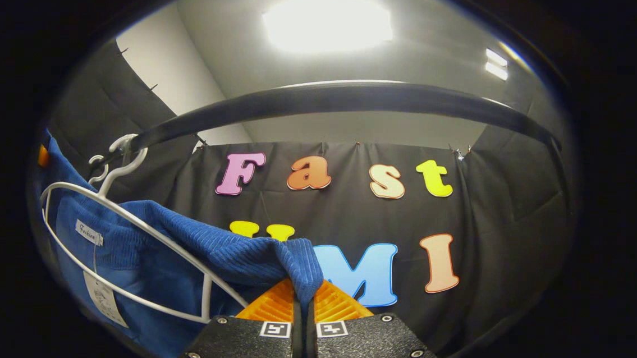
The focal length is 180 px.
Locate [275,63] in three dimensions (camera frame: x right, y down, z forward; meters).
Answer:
(-0.451, -1.521, 1.615)

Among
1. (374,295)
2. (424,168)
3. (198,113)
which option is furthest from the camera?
(424,168)

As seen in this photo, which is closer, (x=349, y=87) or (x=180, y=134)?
(x=349, y=87)

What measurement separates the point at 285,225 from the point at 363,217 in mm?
336

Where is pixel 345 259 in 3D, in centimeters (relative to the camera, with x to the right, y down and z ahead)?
(10.6, 33.7, 60.4)

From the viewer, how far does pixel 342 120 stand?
237.3cm

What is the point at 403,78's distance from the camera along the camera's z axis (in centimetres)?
163.8

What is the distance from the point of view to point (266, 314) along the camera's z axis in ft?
0.22

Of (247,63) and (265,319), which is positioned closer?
(265,319)

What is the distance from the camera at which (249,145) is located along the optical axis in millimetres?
1103

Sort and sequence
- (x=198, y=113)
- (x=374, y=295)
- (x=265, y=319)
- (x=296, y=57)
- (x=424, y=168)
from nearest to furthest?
(x=265, y=319), (x=198, y=113), (x=374, y=295), (x=424, y=168), (x=296, y=57)

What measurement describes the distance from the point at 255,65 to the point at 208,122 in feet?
7.36

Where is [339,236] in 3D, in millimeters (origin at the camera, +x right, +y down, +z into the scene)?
(85, 256, 675)

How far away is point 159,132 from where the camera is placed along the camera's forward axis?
9.1 centimetres

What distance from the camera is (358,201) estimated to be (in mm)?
776

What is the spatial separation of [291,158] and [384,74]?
167.8cm

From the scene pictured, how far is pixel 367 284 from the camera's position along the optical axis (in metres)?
0.53

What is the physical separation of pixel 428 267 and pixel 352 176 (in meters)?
0.59

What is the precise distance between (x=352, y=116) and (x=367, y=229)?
2.02m

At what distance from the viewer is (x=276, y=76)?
1.79 metres

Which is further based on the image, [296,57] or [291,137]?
[291,137]

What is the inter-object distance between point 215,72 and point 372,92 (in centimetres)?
255.3

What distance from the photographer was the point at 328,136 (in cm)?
264.4
